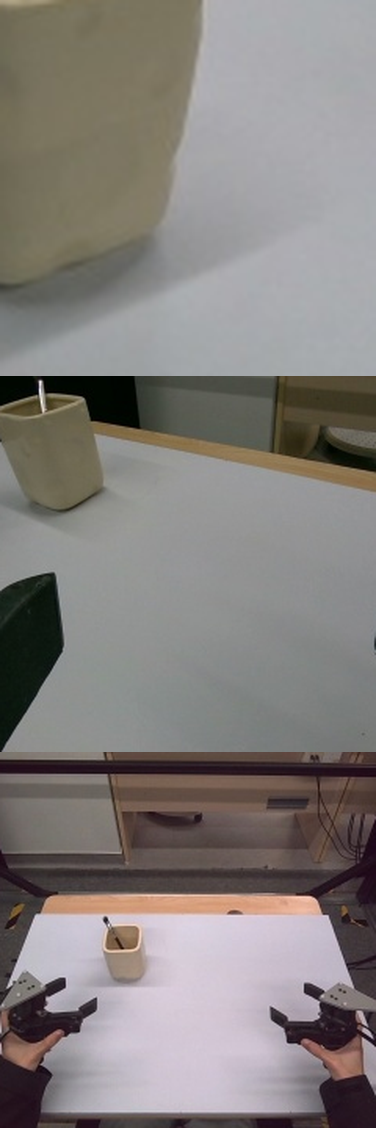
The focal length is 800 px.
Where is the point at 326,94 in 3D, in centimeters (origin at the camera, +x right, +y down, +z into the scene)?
(6.4, -4.4, 38.1)

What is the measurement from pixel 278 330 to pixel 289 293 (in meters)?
0.018

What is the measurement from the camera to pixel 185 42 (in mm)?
233

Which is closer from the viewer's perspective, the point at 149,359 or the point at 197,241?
the point at 149,359

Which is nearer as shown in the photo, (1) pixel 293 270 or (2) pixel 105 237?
(2) pixel 105 237

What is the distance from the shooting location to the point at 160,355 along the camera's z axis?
25.1cm

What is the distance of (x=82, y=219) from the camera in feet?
0.832

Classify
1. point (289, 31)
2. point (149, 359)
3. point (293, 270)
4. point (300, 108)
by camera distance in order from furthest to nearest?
point (289, 31)
point (300, 108)
point (293, 270)
point (149, 359)

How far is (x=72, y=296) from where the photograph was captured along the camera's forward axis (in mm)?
263

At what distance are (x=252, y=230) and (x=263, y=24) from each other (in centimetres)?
16.1

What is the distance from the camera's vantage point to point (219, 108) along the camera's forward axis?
1.178 feet

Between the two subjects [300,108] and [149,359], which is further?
[300,108]

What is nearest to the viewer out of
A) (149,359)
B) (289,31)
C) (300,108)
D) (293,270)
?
(149,359)

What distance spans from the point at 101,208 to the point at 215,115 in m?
0.113

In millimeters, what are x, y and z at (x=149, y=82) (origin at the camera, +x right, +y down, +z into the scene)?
(-11, -30, 232)

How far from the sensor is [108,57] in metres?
0.216

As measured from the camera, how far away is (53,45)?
0.661 feet

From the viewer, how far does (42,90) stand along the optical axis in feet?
0.683

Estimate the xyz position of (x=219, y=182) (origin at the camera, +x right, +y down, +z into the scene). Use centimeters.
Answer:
(1.2, -0.2, 31.9)

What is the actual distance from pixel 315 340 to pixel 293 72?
0.166 m

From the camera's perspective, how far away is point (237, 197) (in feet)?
1.030

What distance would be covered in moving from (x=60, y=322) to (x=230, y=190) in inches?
3.73

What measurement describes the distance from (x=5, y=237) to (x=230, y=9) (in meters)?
0.234
